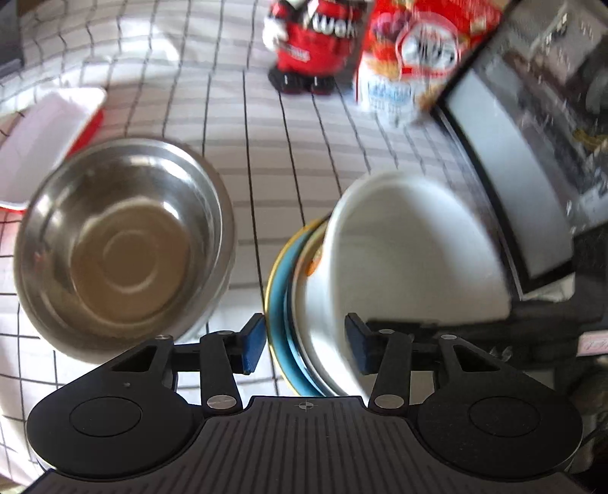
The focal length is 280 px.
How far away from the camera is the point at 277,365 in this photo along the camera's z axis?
215 mm

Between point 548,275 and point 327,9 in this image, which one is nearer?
point 327,9

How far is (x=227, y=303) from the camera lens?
0.225 meters

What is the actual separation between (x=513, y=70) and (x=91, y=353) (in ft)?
1.871

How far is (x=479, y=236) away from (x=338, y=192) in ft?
0.591

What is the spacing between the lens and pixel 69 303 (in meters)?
0.157

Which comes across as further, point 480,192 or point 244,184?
point 480,192

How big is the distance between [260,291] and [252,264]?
0.025 m

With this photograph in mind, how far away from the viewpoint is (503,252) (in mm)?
333

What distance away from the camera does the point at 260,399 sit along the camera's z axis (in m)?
0.062

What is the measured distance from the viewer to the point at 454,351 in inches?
3.04

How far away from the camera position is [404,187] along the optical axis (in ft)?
0.457

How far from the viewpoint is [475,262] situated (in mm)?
149

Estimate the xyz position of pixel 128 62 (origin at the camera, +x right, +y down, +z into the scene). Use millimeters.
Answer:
(-230, -244, 255)

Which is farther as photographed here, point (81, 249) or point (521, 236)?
point (521, 236)

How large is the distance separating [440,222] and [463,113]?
0.361 meters

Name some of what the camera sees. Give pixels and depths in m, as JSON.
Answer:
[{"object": "large white bowl", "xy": [410, 244], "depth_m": 0.161}, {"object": "steel bowl", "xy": [121, 244], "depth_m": 0.205}, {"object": "snack bag", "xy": [410, 61], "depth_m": 0.285}]

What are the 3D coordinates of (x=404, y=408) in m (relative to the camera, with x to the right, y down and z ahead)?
(0.024, 0.038, 0.057)
